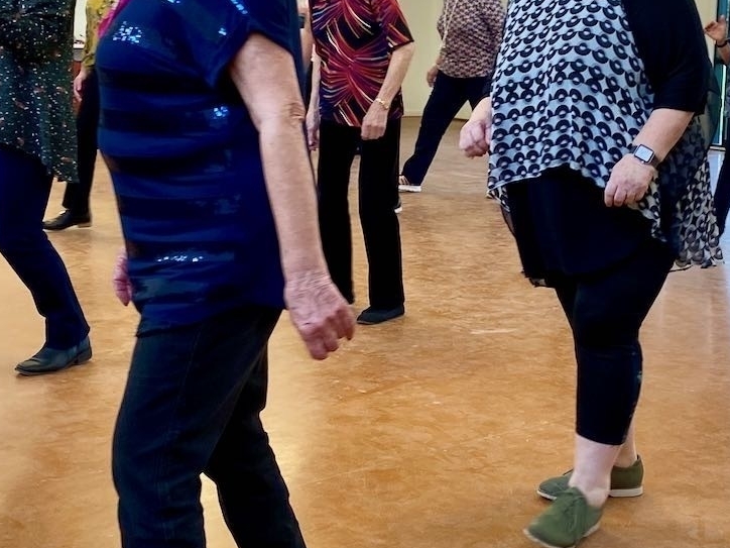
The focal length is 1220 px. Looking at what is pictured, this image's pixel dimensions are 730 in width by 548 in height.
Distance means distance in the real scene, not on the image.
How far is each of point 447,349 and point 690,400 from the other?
87 cm

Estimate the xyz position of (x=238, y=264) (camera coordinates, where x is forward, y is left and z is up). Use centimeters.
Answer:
(163, 16, 1)

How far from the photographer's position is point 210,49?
156 centimetres

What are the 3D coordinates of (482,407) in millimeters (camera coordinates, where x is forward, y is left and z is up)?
(3465, -336, -373)

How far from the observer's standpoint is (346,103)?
426 cm

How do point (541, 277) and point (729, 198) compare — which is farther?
point (729, 198)

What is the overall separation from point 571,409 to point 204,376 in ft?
6.45

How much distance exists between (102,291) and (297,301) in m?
3.49

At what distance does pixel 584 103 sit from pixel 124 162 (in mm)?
977

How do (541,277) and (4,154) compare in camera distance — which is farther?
(4,154)

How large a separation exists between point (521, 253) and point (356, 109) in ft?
6.25

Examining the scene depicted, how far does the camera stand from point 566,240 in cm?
238

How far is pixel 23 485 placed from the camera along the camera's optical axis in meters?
2.88

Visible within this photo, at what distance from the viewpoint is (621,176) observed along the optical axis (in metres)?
2.25

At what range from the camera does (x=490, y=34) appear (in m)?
7.11

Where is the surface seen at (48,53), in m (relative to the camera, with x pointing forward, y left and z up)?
(3.42, 0.86, 0.61)

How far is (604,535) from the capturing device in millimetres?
2607

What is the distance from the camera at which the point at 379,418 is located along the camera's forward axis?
3362 millimetres

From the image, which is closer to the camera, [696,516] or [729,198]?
[696,516]

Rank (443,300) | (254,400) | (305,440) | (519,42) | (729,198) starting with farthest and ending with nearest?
1. (729,198)
2. (443,300)
3. (305,440)
4. (519,42)
5. (254,400)

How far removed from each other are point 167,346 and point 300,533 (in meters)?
0.69

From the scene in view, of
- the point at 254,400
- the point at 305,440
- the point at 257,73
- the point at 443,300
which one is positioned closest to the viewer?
the point at 257,73

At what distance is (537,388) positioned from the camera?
3651 mm
